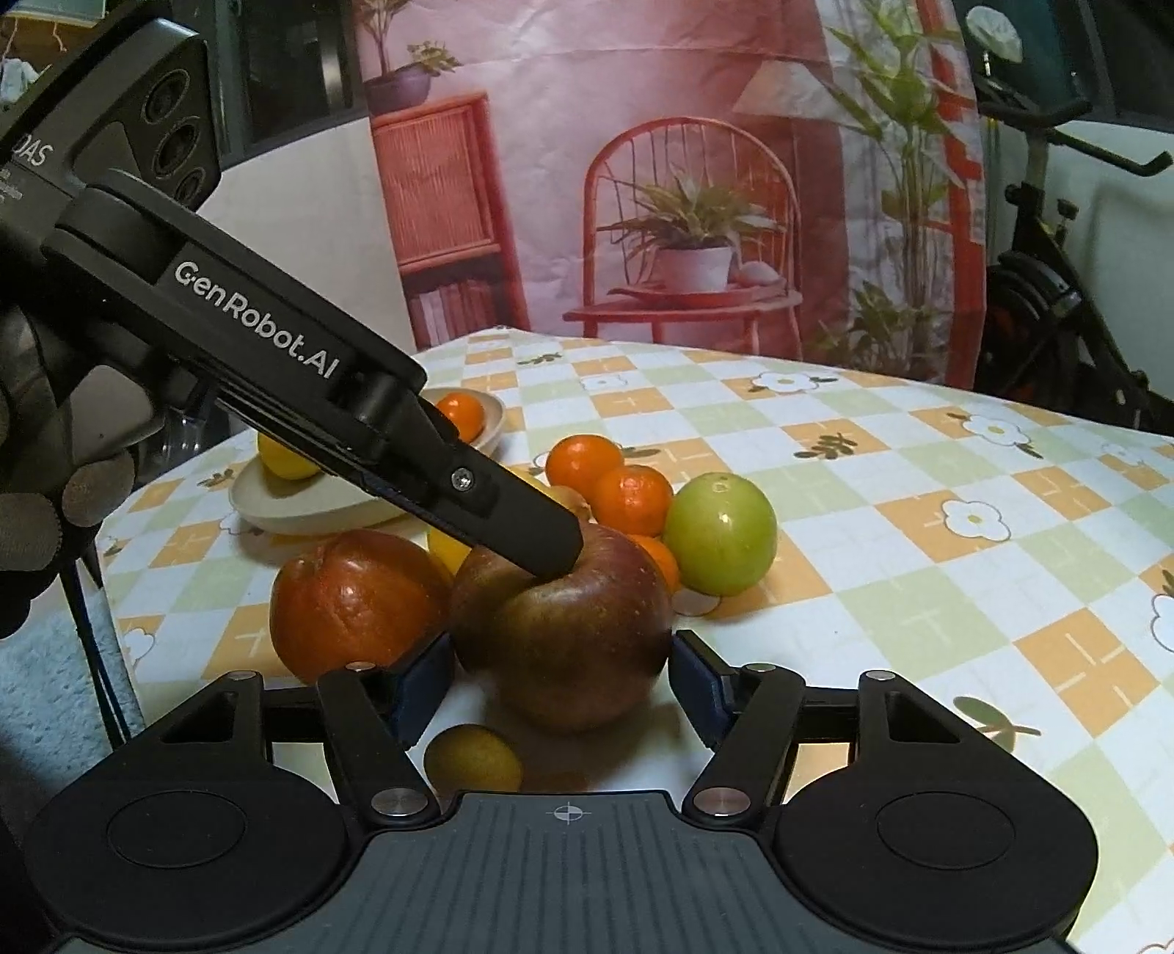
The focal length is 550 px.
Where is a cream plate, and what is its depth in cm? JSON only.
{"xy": [299, 518], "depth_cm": 27.4}
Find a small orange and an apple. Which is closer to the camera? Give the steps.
Small orange: at (629, 498), depth: about 23.9 cm
Apple: at (572, 650), depth: about 12.1 cm
Compare the depths: 12.1 < 23.9
Answer: apple
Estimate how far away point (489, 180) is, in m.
0.810
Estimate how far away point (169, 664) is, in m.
0.214
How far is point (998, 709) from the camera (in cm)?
13.1
